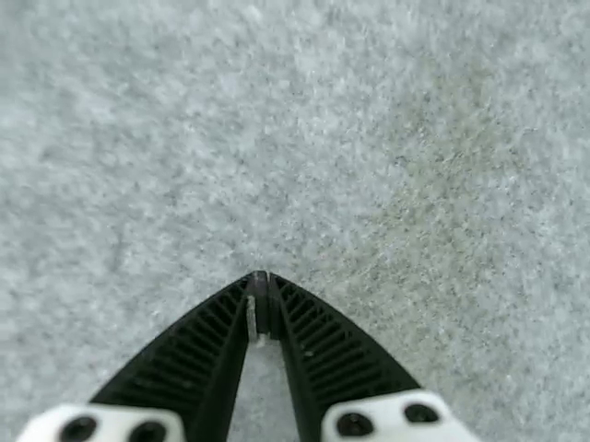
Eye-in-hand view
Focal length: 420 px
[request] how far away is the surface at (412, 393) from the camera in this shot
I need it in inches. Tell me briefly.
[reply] It's 3.1 inches away.
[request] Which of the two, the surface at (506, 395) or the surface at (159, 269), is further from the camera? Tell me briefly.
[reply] The surface at (506, 395) lies farther out.
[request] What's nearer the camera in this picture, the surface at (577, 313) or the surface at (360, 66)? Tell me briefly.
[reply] The surface at (360, 66) is nearer.
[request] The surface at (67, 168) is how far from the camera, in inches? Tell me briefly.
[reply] Roughly 4.4 inches from the viewpoint.
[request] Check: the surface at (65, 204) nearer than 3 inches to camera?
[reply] no
